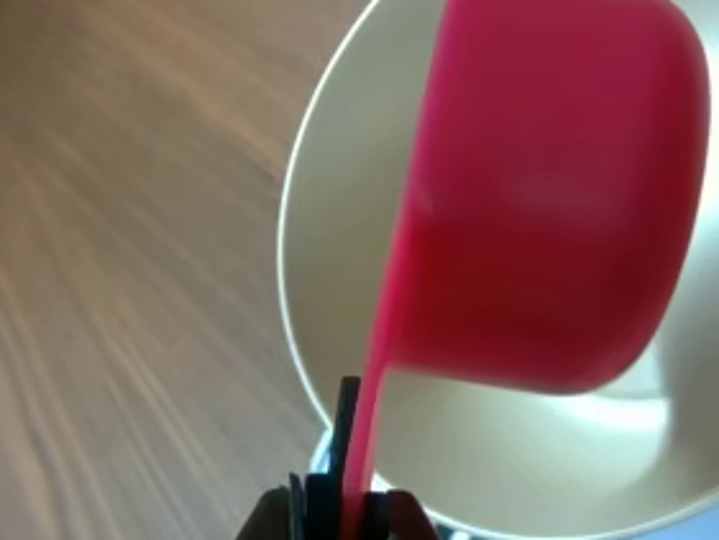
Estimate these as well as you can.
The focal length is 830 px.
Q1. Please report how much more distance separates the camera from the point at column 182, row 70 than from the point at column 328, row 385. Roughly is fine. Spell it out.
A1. twenty-seven centimetres

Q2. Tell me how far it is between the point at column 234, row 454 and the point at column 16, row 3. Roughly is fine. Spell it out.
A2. fifty centimetres

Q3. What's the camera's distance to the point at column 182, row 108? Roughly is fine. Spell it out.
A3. fifty centimetres

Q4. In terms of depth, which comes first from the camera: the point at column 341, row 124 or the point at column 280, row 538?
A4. the point at column 280, row 538

